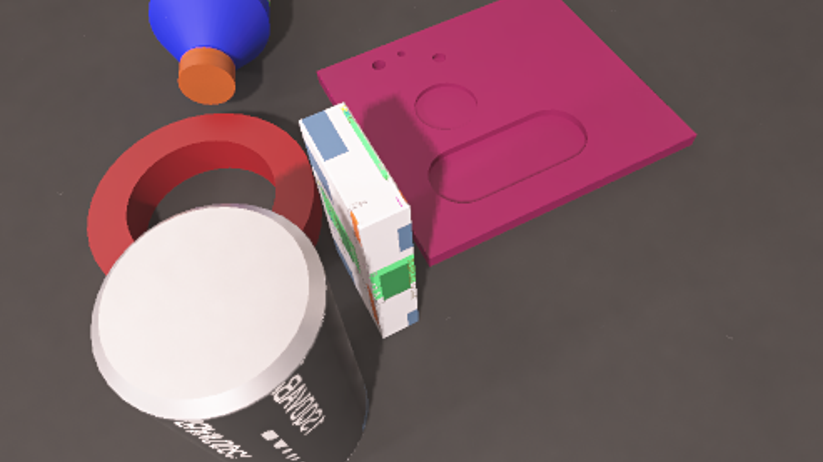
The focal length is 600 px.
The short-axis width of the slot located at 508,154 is 4 cm.
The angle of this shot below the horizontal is 58 degrees.
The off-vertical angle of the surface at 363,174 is 90 degrees.
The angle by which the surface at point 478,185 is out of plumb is 90 degrees.
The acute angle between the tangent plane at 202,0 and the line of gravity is 55 degrees.
